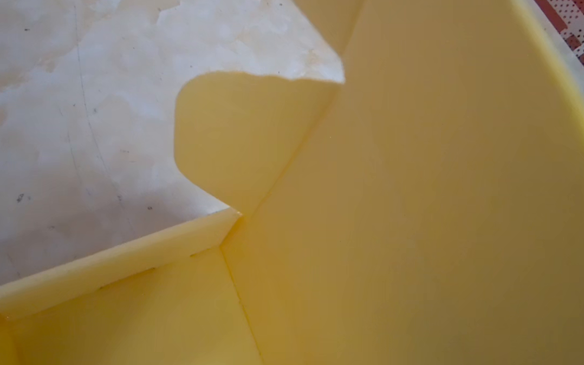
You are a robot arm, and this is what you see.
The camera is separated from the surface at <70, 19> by 21.7 centimetres.
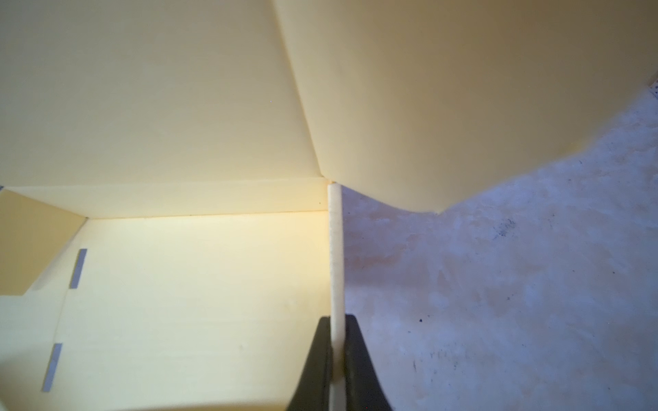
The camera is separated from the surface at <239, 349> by 13.1 centimetres.
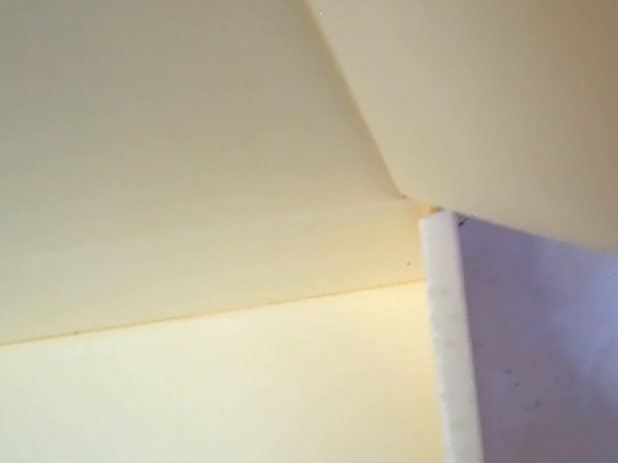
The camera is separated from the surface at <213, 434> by 13.4 centimetres.
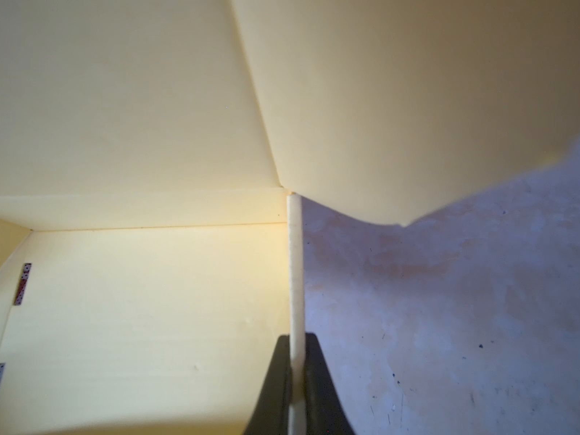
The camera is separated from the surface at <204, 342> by 13.3 centimetres.
